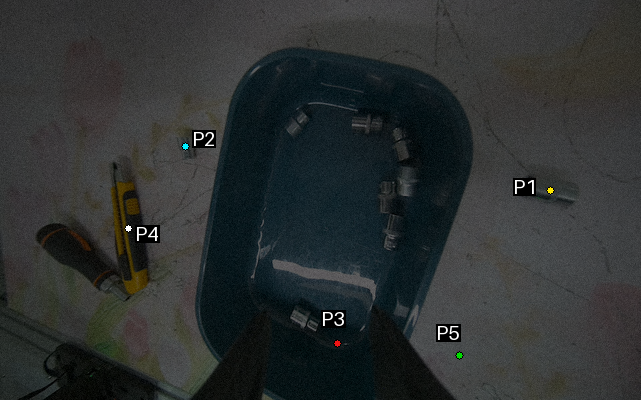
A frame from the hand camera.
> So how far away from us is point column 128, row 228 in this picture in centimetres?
28.0
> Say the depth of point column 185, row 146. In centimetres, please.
24.9
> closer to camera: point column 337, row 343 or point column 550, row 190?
point column 550, row 190
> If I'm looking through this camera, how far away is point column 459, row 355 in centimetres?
20.3
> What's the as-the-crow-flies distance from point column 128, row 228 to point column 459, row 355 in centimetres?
38.4
